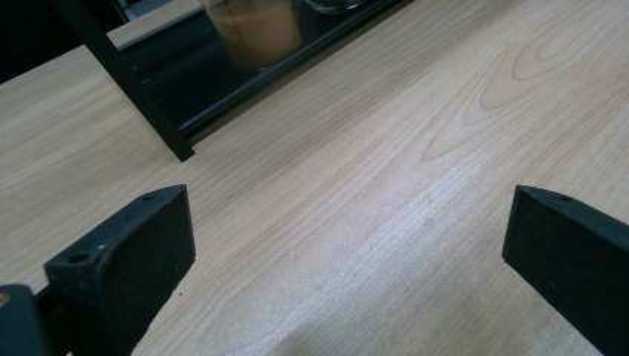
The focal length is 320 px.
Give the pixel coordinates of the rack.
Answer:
[126, 89]

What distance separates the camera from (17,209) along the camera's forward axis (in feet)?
0.592

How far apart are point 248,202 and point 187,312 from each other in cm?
5.0

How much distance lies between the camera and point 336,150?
15.2 cm

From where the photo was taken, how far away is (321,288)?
108mm

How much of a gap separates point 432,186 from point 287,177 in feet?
0.206

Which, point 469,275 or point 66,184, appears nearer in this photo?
point 469,275

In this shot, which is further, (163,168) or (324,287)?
(163,168)

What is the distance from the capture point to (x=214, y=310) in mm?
111

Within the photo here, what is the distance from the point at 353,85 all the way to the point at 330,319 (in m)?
0.131

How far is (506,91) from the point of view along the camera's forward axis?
0.151m

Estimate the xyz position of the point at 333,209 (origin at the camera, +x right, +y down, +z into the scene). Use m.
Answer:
(0.007, 0.012, 0.129)

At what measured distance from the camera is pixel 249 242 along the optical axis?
0.419ft

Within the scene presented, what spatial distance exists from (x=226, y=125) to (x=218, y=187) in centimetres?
5.0

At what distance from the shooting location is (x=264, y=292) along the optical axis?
112 mm

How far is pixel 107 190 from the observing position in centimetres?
17.3

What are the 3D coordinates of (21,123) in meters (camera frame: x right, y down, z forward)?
(-0.243, -0.045, 0.265)

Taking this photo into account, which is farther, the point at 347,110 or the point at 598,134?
the point at 347,110
